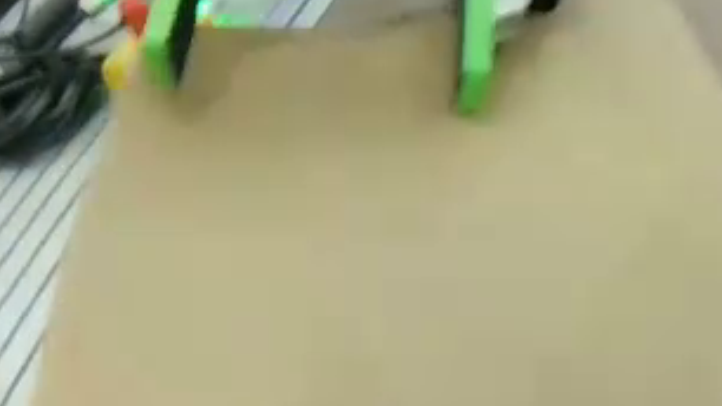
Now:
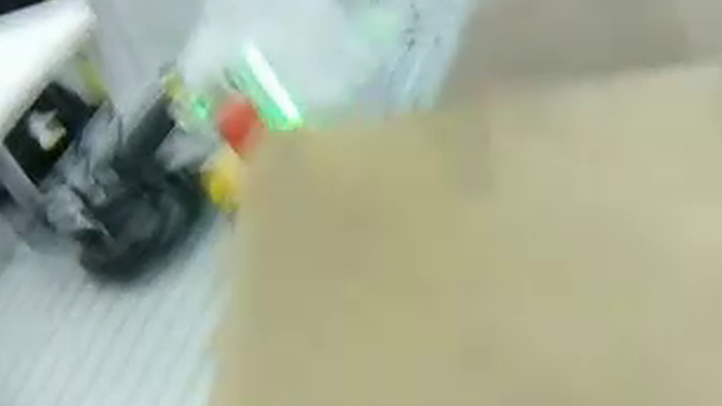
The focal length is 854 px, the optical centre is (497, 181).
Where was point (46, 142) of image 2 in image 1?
out of view
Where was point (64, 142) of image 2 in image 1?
out of view
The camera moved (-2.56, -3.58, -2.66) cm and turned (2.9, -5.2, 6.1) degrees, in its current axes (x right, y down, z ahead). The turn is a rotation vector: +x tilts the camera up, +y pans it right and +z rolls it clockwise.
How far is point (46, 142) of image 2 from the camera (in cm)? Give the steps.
Same point in image 1: out of view, so can't triangulate
Depth: about 136.1 cm
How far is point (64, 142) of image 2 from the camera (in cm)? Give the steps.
Same point in image 1: out of view, so can't triangulate
Depth: about 137.1 cm
